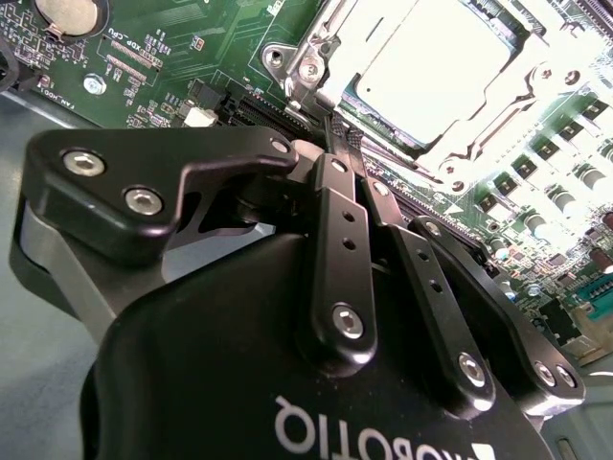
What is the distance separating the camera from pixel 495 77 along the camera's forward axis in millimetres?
133

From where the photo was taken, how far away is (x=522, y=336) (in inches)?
3.81

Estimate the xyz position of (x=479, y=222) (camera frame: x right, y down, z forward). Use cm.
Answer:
(8.3, -0.3, 17.9)

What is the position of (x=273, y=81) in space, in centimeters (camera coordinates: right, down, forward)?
(-1.2, -5.5, 14.2)

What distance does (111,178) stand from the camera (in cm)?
7.6

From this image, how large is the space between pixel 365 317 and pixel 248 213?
0.059 meters

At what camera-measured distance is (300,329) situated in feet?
0.233

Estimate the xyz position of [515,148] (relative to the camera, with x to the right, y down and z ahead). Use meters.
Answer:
(0.087, -0.033, 0.156)

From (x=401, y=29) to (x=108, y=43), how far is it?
0.338 ft

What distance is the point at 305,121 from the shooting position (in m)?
0.150

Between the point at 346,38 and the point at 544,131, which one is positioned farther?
the point at 544,131

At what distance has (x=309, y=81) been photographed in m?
0.136

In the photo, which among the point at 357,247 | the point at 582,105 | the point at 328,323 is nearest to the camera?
the point at 328,323

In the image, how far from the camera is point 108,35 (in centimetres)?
13.3

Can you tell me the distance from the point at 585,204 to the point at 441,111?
0.297ft

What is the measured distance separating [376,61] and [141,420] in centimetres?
12.4

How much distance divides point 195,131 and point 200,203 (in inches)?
0.76

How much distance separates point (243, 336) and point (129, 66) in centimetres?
12.0

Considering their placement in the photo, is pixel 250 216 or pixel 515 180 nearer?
pixel 250 216

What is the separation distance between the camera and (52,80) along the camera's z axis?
0.469 ft

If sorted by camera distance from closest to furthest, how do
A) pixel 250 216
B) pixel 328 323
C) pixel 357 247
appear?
pixel 328 323 < pixel 357 247 < pixel 250 216

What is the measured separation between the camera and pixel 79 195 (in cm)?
7.0

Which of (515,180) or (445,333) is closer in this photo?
(445,333)
